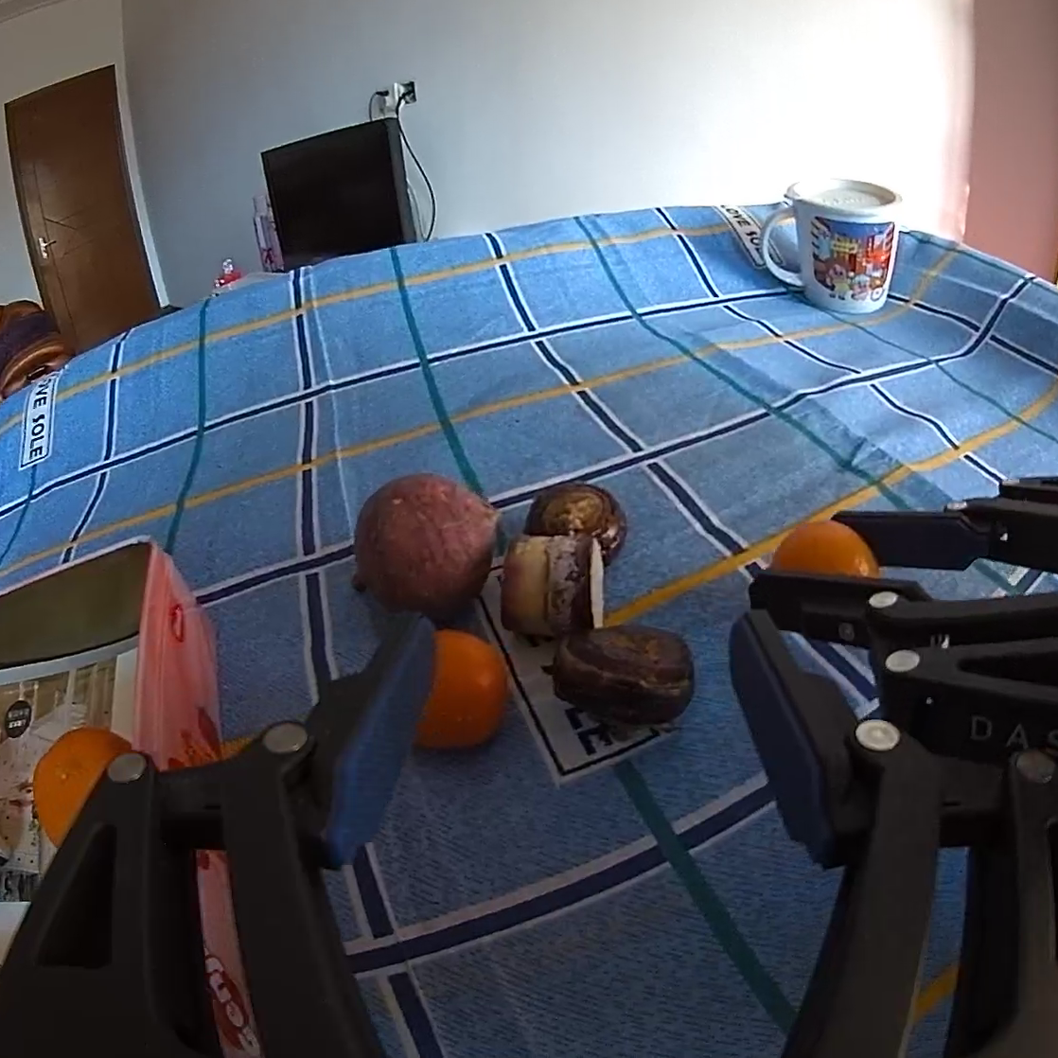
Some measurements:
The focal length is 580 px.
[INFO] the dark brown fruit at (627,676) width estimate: 0.038m
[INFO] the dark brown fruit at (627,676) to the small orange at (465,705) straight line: 0.044m
